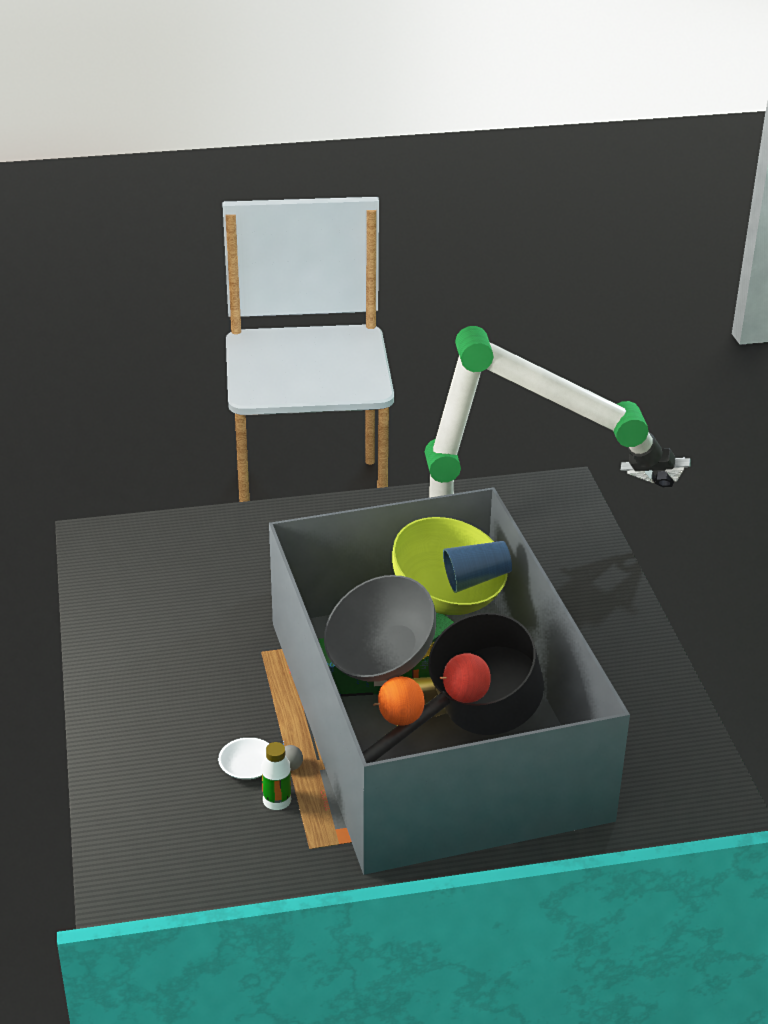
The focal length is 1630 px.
Query: distance from camera to the bowl at [243, 758] (m)? Roughly is fine.
Result: 2.6 m from the camera.
Query: What is the Euclidean distance between the bottle at [276, 777] and the cup at [476, 564] (m)? Roughly is fine.
Result: It's about 0.5 m.
Query: Please verify whether the lens is less than 5 m from the pot at [505, 687]. Answer yes or no.
Result: yes
Query: What's the depth of the bottle at [276, 777] in this frame (m)? Roughly is fine.
Result: Close to 2.5 m.
